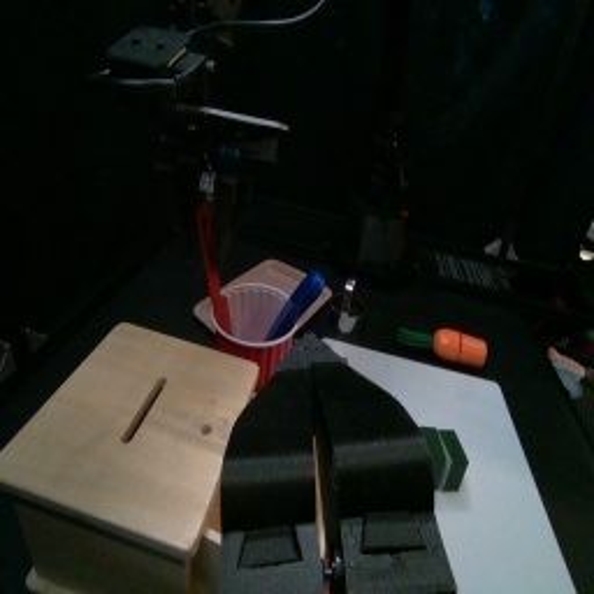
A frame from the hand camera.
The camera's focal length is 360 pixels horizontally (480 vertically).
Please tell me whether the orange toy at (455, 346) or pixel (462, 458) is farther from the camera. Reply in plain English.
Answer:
Comparing the orange toy at (455, 346) with pixel (462, 458), the object at greater depth is the orange toy at (455, 346).
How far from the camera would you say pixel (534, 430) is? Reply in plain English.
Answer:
In this image, the depth of pixel (534, 430) is roughly 0.496 metres.
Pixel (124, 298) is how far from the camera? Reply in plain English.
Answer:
The depth of pixel (124, 298) is 0.625 metres.
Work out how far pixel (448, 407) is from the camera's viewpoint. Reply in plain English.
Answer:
The picture puts pixel (448, 407) at a depth of 0.504 metres.
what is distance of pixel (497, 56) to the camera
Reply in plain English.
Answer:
Relative to the camera, pixel (497, 56) sits at a depth of 0.849 metres.
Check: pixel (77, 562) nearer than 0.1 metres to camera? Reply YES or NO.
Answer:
NO
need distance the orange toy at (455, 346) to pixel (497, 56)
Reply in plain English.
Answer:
Straight-line distance, the orange toy at (455, 346) to pixel (497, 56): 0.614 metres.
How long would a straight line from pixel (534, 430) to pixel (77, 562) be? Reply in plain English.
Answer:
The distance separating pixel (534, 430) and pixel (77, 562) is roughly 0.548 metres.
